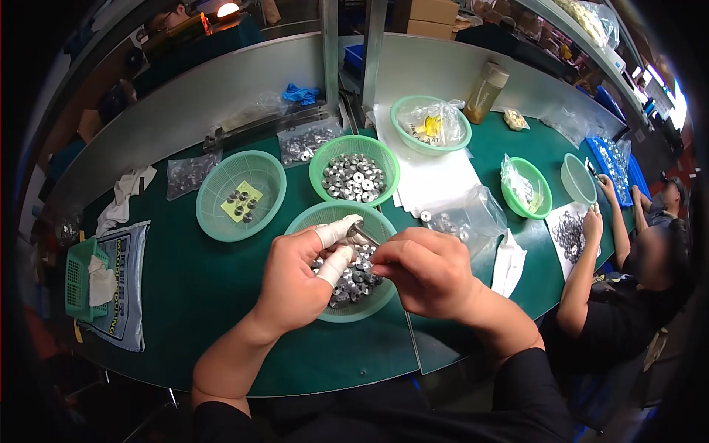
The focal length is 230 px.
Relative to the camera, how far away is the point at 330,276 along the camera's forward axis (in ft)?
0.691

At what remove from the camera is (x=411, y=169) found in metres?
0.473

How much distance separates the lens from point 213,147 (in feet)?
1.440

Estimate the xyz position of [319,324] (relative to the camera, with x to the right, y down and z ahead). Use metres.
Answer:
(-0.067, 0.163, 0.344)

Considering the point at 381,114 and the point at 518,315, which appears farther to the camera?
the point at 381,114

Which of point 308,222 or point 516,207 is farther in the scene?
point 516,207

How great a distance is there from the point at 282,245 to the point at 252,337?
105mm

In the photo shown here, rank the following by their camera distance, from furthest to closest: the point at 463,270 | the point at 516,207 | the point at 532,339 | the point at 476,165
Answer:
the point at 476,165, the point at 516,207, the point at 532,339, the point at 463,270

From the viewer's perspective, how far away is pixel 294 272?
0.191 meters

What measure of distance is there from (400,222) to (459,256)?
0.801ft

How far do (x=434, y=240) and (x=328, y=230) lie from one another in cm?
9.8

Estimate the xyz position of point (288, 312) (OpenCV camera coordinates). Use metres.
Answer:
(-0.065, 0.079, 0.187)

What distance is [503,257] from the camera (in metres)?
0.401

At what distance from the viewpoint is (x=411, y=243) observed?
0.624 ft

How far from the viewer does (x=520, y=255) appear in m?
0.405

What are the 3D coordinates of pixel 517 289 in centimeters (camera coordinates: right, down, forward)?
(33.4, 13.6, 38.2)

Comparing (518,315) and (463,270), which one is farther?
(518,315)

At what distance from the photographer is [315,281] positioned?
0.200 meters

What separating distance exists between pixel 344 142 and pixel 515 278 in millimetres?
470

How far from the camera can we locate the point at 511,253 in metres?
0.400

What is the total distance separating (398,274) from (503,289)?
0.325m

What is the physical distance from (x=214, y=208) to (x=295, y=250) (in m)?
0.326

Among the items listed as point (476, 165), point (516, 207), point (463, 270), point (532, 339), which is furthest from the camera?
point (476, 165)
